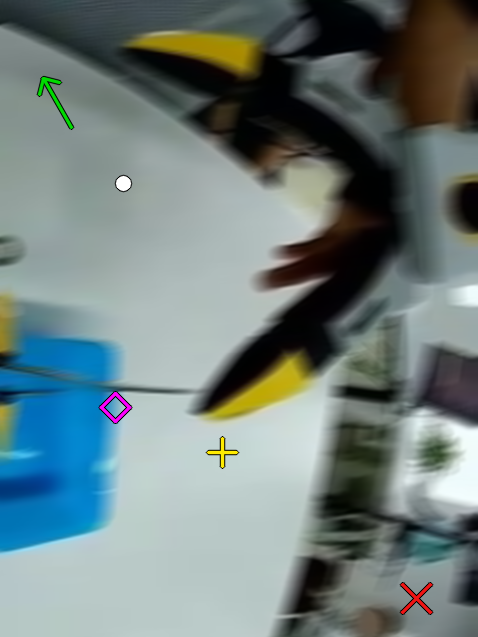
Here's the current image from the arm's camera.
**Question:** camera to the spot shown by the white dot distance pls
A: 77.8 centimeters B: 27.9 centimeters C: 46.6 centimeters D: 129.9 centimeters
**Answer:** B: 27.9 centimeters

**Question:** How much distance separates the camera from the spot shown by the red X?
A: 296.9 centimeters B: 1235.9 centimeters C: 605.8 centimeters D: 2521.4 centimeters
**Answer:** A: 296.9 centimeters

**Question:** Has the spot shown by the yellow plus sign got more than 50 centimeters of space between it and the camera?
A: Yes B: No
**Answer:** B: No

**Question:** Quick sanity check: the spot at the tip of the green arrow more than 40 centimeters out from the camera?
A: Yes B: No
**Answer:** B: No

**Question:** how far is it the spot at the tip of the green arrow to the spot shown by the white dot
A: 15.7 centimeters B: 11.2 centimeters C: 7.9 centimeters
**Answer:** B: 11.2 centimeters

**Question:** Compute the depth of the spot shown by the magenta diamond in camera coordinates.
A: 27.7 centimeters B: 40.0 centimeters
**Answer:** A: 27.7 centimeters

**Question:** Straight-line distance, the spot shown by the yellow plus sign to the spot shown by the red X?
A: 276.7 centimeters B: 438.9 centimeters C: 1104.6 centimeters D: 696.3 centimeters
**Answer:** B: 438.9 centimeters

